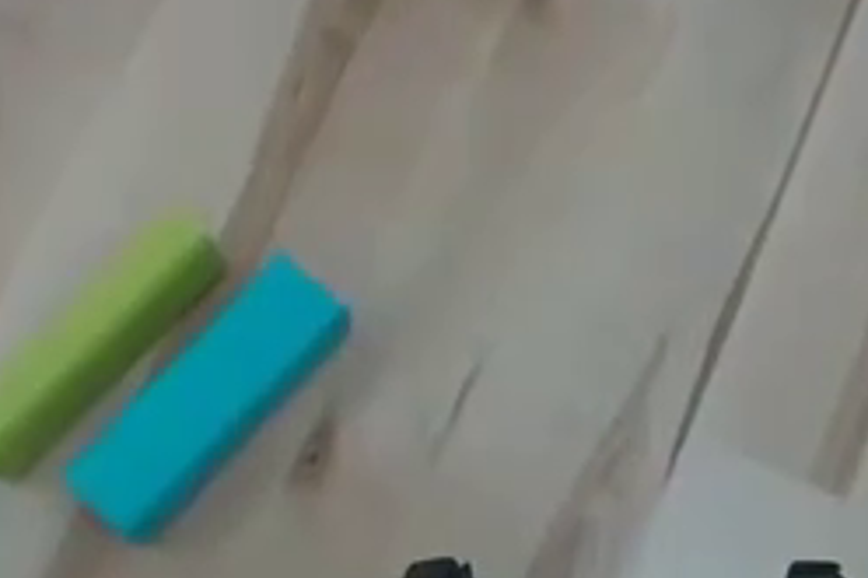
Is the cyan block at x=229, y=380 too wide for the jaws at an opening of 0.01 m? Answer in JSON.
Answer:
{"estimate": true}
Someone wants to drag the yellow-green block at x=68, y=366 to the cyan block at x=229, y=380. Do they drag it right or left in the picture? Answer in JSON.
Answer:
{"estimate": "right"}
